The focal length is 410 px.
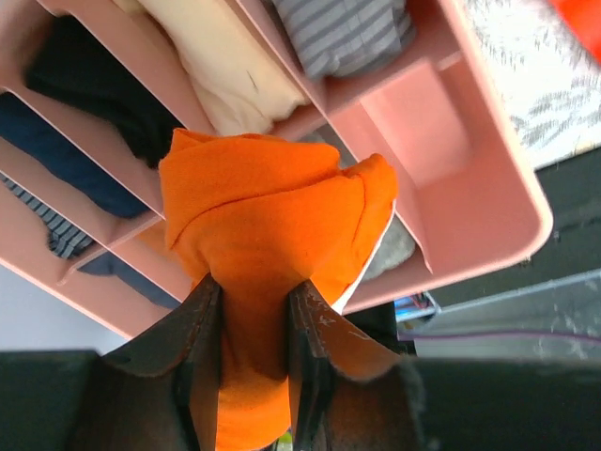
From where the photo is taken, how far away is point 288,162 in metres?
0.115

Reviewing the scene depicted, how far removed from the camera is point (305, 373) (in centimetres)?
8.2

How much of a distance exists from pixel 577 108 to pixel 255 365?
246mm

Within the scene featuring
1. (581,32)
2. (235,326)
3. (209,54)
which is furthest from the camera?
(581,32)

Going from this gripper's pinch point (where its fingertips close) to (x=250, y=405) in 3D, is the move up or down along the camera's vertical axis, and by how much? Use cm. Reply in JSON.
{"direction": "down", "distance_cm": 3.1}

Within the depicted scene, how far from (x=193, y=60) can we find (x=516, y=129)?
0.199m

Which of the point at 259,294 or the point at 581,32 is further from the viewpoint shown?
the point at 581,32

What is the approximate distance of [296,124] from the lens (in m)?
0.207

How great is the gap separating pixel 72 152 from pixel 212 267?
0.558 feet

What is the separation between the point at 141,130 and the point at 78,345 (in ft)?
1.029

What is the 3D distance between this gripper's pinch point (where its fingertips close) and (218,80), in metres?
0.109

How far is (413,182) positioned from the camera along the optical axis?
0.286m

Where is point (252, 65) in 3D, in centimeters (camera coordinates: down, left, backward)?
(-7.5, 2.3, -18.9)

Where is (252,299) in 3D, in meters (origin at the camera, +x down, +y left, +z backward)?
(0.021, 0.014, -0.113)

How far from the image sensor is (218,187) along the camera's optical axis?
0.114 meters

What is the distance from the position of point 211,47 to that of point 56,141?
11.3 cm

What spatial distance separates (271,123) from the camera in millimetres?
215

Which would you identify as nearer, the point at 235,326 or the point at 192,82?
the point at 235,326

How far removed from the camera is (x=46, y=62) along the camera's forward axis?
0.631 ft

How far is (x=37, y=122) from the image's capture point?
215 mm

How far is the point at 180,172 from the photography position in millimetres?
117

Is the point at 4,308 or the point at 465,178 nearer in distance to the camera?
the point at 465,178

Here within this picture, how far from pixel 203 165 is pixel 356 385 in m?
0.086

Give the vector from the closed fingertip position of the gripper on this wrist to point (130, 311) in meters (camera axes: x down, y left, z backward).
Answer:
(0.053, 0.130, -0.183)

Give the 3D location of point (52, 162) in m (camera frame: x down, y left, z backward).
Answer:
(-0.038, 0.150, -0.232)

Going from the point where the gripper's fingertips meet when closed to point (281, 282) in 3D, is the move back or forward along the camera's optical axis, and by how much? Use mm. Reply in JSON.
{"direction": "back", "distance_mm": 34}

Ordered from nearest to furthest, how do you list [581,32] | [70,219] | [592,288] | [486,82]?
[486,82] → [581,32] → [70,219] → [592,288]
